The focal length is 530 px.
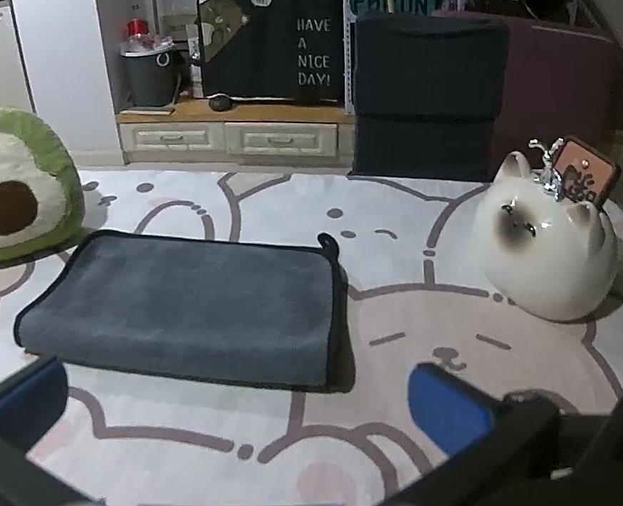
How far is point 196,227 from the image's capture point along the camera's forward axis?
615 millimetres

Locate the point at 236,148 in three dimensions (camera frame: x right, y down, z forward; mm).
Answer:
(-327, -460, 2280)

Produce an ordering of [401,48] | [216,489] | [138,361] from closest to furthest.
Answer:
[216,489]
[138,361]
[401,48]

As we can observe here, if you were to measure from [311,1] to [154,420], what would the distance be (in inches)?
76.01

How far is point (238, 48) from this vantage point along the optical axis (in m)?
2.106

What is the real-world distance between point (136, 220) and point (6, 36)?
2.041 metres

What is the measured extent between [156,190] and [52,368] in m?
0.596

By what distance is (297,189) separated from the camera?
0.686m

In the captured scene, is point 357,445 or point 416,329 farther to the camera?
point 416,329

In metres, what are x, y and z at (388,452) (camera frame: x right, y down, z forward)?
(0.061, 0.150, 0.380)

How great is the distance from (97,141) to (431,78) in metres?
1.694

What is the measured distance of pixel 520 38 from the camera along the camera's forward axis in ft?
5.331

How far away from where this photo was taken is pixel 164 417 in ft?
1.310

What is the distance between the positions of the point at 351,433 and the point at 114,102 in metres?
2.173

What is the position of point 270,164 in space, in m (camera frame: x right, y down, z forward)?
(-0.176, -0.389, 2.312)

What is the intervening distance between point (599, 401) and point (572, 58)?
1664 mm

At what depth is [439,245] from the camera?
1.938 ft

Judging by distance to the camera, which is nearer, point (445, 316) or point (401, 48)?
point (445, 316)

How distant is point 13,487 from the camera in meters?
0.057

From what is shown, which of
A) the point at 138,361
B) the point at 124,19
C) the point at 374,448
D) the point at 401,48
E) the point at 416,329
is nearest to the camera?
the point at 374,448

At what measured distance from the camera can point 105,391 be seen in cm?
41.7

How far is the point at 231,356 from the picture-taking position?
1.398ft
